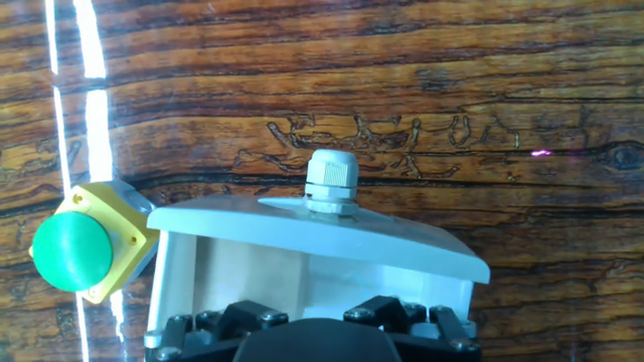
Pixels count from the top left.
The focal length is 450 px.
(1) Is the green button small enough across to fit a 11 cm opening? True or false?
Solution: True.
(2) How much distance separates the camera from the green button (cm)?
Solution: 32.9
